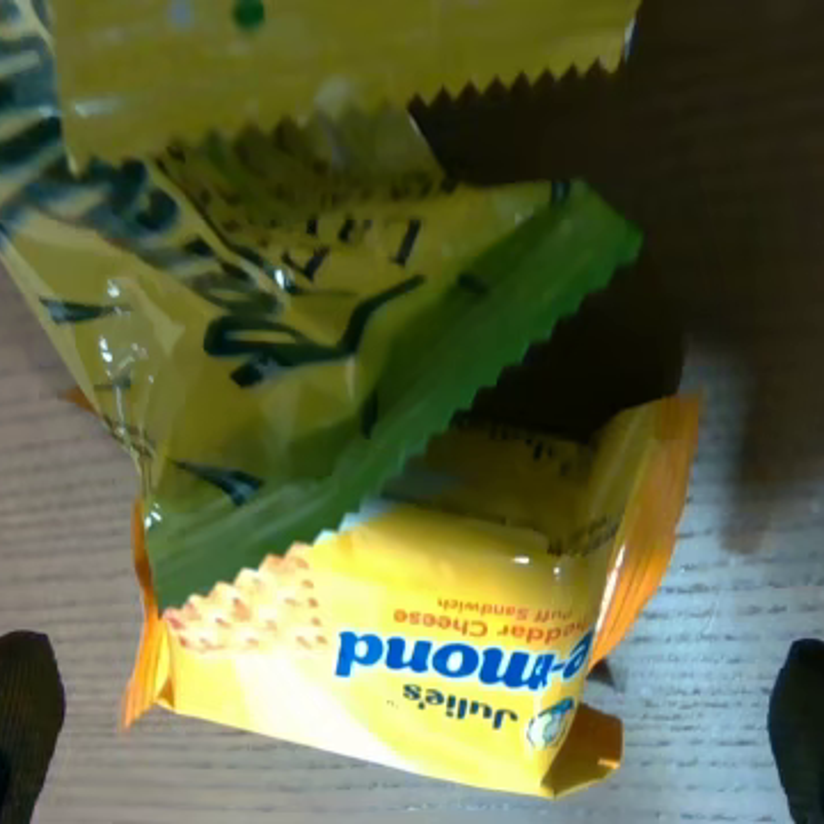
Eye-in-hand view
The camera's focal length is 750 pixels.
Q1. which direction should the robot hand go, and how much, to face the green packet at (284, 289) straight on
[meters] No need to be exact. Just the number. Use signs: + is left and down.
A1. (0.01, -0.06)

